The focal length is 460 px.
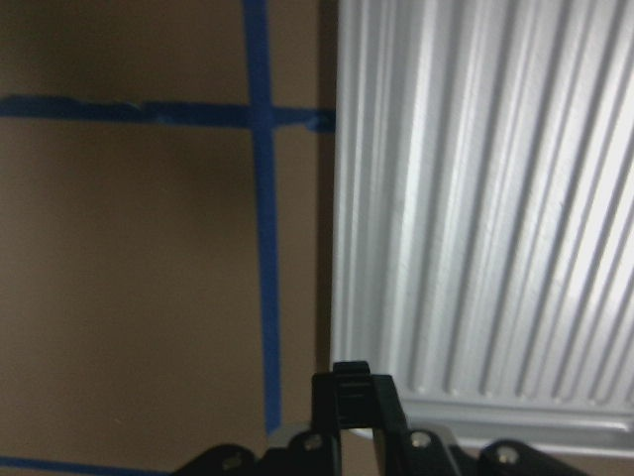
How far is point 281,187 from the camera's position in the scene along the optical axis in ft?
0.72

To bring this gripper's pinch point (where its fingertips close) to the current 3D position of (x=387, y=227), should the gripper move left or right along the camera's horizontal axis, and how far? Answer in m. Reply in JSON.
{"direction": "right", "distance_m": 0.022}

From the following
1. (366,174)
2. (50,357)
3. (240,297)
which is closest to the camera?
(366,174)

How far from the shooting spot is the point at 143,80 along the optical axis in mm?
202

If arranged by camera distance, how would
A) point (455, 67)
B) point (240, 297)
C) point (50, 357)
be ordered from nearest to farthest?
point (455, 67), point (240, 297), point (50, 357)

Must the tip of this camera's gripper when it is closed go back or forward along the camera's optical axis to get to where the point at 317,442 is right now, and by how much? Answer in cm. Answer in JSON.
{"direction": "back", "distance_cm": 4.8}

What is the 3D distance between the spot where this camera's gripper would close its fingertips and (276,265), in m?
0.10

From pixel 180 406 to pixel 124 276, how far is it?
0.312 feet

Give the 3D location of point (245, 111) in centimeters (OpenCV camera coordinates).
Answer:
(-3.3, -5.6, 20.5)

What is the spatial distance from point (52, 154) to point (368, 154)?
0.15 meters

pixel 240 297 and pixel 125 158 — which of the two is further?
pixel 240 297

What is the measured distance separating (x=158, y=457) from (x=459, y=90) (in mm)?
293

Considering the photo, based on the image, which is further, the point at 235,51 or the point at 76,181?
the point at 76,181

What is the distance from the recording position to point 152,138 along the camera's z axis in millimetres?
213

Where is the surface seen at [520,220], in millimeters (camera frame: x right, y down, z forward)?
(95, -8, 218)

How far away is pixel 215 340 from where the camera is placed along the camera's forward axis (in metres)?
0.26

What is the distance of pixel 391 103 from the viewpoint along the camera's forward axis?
19.8cm

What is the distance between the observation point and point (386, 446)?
11.7cm

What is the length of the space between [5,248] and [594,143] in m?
0.29

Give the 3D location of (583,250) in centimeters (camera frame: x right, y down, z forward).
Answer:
(12.8, 0.6, 22.3)

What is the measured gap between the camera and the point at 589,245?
8.72 inches

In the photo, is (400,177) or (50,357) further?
(50,357)

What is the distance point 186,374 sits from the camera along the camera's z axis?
0.28 metres

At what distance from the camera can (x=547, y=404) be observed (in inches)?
10.44

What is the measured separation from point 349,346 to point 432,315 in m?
0.05

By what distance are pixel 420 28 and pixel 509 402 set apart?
0.21 meters

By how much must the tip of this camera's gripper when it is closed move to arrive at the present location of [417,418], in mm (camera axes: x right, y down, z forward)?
(47, 50, 113)
